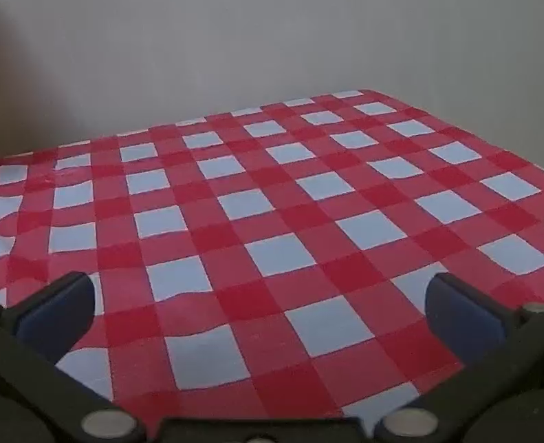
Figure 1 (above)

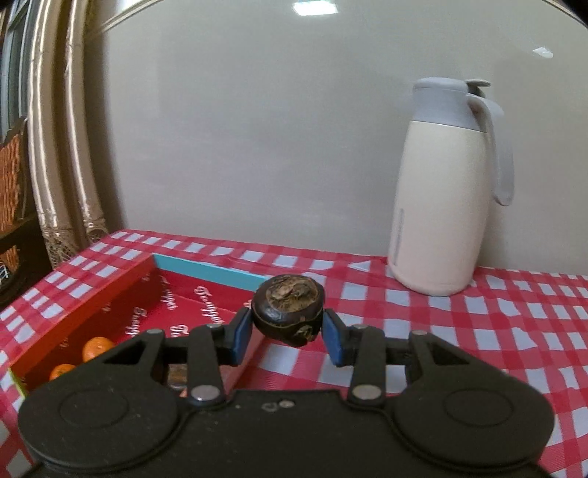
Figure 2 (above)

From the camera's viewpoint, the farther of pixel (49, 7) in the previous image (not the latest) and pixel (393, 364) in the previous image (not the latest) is pixel (49, 7) in the previous image (not the latest).
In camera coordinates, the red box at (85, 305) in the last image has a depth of 22.5 cm.
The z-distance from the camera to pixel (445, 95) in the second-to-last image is 62.5 cm.
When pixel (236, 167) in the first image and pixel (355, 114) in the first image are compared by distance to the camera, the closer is pixel (236, 167) in the first image.
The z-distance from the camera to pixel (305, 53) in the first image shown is 53.2 cm.
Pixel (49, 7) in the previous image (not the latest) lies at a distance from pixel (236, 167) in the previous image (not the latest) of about 24.6 cm.
